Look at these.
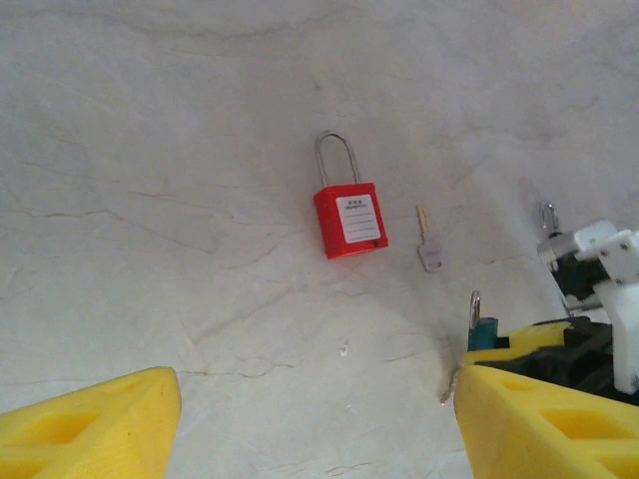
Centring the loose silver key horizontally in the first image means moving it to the left.
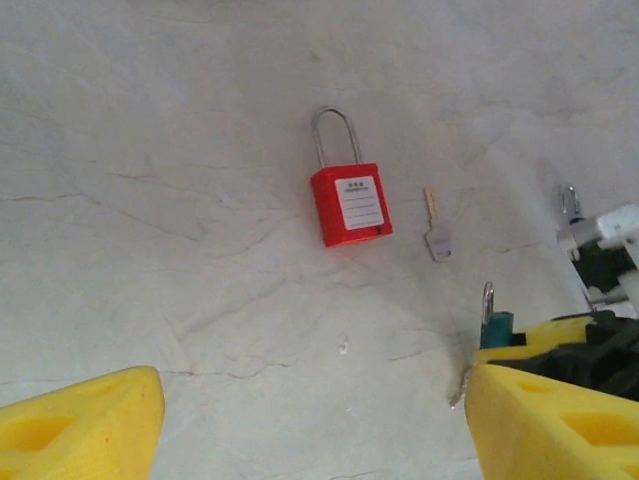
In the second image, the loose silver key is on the right.
